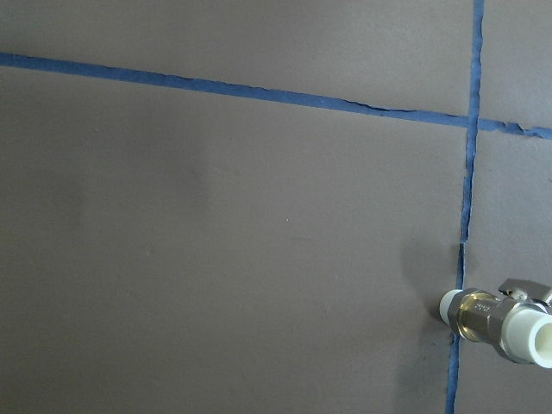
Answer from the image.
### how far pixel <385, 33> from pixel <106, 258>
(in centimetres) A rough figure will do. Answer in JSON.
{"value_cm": 29}

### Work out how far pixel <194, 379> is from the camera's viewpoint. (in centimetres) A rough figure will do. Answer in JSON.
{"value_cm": 31}

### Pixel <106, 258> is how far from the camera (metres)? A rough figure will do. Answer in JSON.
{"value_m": 0.31}

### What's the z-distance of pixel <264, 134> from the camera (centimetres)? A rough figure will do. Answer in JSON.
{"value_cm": 33}

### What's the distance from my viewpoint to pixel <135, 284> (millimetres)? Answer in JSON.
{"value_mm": 310}

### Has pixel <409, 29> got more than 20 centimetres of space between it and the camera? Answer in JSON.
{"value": true}

